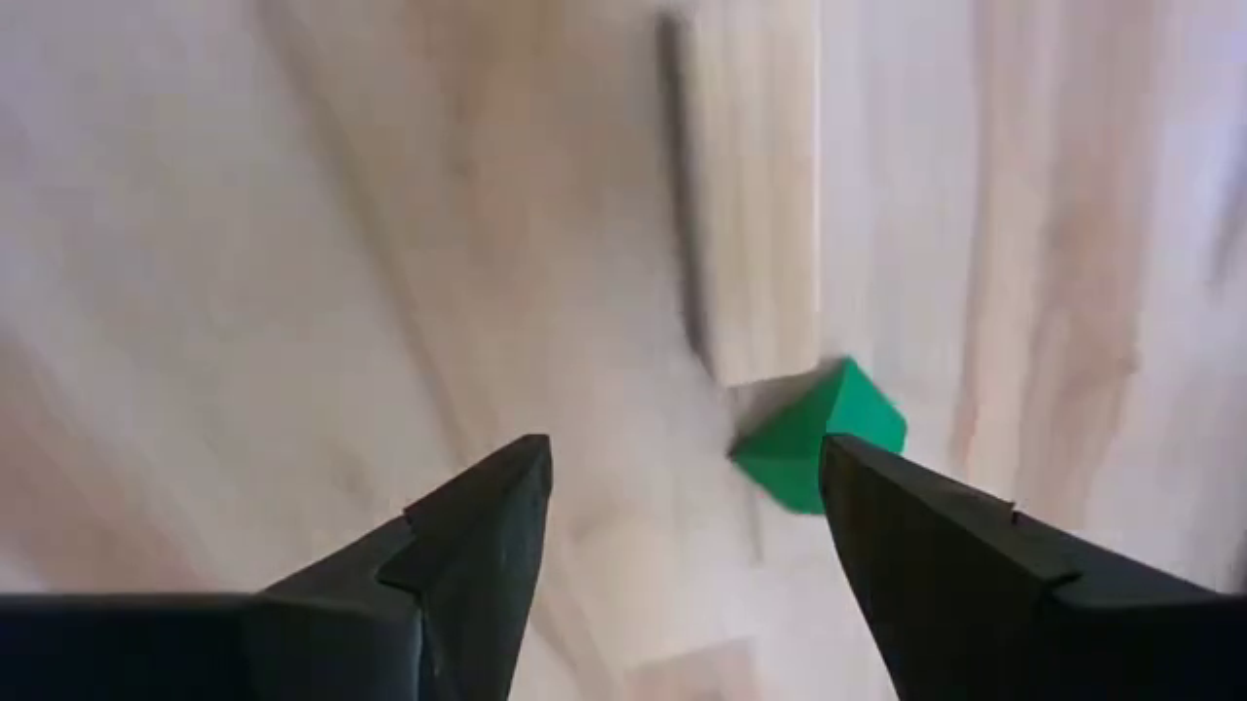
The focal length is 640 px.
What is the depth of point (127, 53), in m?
0.105
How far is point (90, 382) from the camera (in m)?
0.133
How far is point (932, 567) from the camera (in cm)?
7.5
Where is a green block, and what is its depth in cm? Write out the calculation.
Position in the image: (842, 407)
Edges: (767, 488), (883, 396)
Size in the image = sqrt((883 - 767)**2 + (488 - 396)**2) = 148 px
True size ~ 3.8 cm
Distance from the camera = focal length * true size / size in the image = 640 * 3.8 / 148 = 16.4 cm
